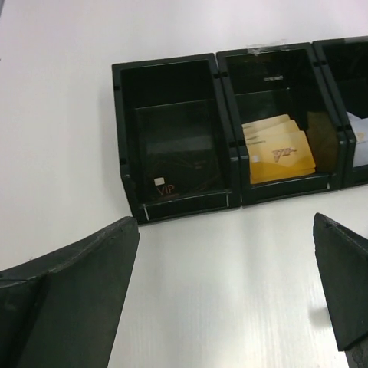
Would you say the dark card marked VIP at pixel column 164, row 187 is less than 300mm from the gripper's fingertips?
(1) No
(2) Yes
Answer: (2) Yes
